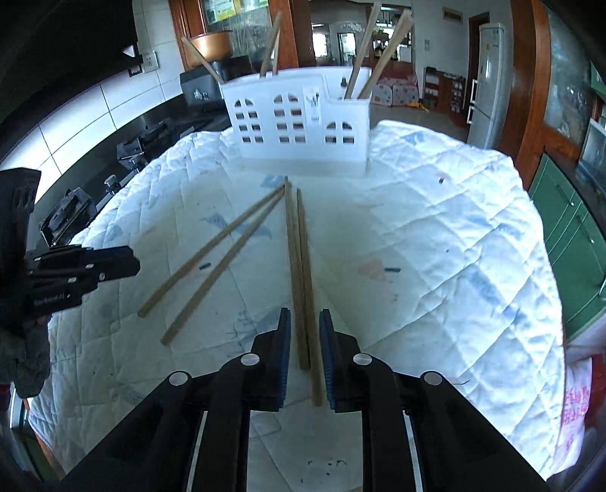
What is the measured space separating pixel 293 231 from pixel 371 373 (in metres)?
0.189

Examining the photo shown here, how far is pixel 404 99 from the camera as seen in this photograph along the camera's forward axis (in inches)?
114.70

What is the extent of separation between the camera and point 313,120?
0.246m

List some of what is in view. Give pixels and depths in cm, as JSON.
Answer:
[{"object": "quilted cloth", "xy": [436, 227], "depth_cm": 22.1}, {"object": "white holder", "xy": [299, 121], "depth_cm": 25.3}]

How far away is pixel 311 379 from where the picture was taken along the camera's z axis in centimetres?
14.5

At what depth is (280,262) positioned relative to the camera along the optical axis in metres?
0.216

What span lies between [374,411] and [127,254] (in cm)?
23.2

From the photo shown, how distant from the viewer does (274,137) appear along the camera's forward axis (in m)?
0.281

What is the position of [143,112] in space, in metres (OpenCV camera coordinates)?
(-0.764, -0.704, 0.767)

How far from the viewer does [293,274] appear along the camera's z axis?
0.204 metres

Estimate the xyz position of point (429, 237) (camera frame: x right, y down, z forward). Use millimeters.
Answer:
(131, -21, 213)

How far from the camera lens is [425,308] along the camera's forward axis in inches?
6.58

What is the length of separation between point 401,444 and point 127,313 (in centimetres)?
26.4

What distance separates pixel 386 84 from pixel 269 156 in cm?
382.8

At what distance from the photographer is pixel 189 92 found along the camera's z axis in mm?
730

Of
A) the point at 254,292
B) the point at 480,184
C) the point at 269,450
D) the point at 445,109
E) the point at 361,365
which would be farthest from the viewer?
the point at 445,109

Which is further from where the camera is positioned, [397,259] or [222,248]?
[222,248]

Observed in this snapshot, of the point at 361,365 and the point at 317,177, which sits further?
the point at 317,177
